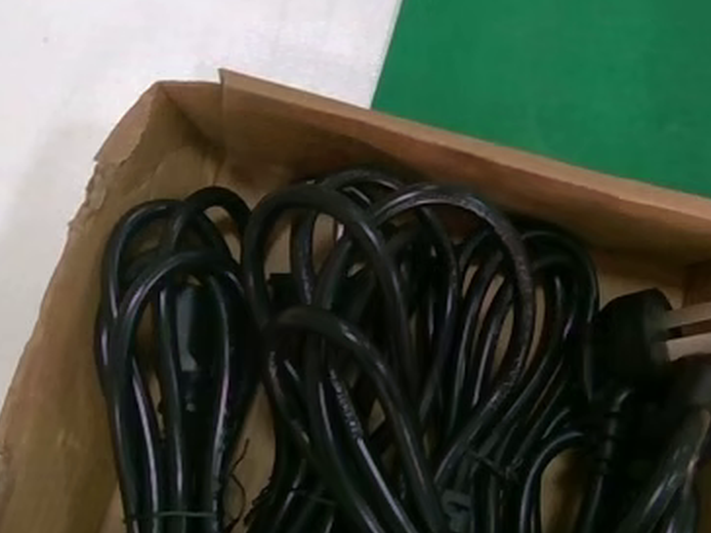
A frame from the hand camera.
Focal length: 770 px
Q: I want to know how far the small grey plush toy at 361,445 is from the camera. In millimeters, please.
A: No small grey plush toy visible
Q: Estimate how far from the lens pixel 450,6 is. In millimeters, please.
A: 299 mm
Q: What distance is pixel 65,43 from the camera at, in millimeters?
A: 284 mm
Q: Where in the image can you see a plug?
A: 682,338
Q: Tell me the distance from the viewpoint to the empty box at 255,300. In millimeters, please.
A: No empty box in this image
